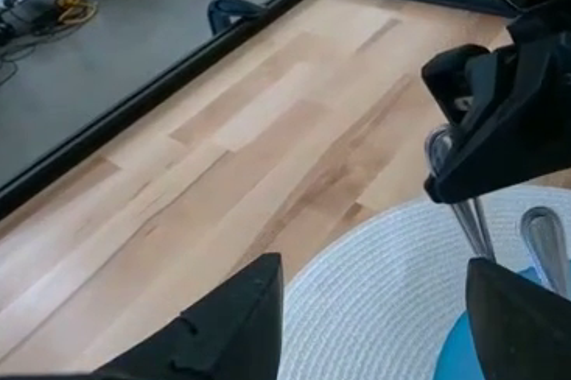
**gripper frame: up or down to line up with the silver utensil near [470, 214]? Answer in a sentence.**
For pointing at the silver utensil near [470, 214], the required vertical shift in the gripper's own frame is down.

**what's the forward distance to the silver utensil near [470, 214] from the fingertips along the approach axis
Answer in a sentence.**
In the pointing direction, the distance still to close between the jaws and the silver utensil near [470, 214] is 12.3 cm.

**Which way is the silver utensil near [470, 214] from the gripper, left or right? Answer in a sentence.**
In the photo, the silver utensil near [470, 214] is found to the right of the gripper.

